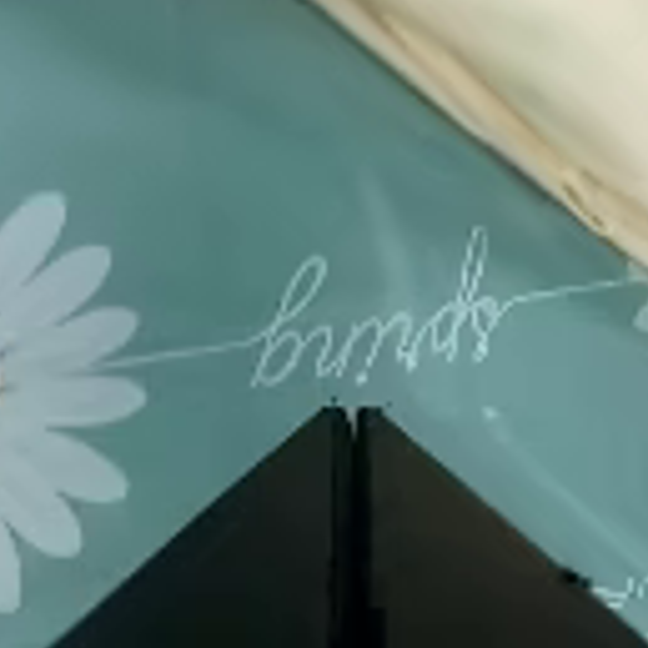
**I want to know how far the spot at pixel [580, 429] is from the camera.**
roughly 42.4 cm

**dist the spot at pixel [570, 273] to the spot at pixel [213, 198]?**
roughly 14.1 cm

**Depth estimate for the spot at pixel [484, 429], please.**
roughly 40.0 cm

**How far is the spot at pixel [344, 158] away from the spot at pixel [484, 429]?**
roughly 10.3 cm

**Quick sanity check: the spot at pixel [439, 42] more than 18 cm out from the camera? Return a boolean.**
true

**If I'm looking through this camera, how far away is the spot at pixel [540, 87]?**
roughly 39.8 cm

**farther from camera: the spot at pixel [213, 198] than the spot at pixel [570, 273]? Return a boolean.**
false

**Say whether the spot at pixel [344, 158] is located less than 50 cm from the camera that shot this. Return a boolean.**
true

